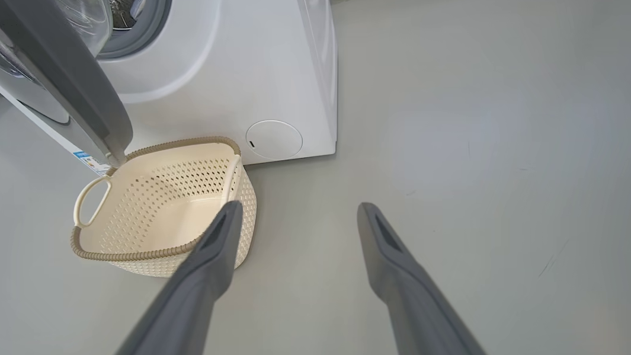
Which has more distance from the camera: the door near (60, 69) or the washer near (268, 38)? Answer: washer
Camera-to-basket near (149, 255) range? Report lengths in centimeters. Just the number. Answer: 36.2
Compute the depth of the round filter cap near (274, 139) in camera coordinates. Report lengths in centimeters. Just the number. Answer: 53.8
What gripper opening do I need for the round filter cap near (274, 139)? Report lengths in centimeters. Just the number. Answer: 10.4
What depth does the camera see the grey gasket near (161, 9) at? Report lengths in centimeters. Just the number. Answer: 39.2
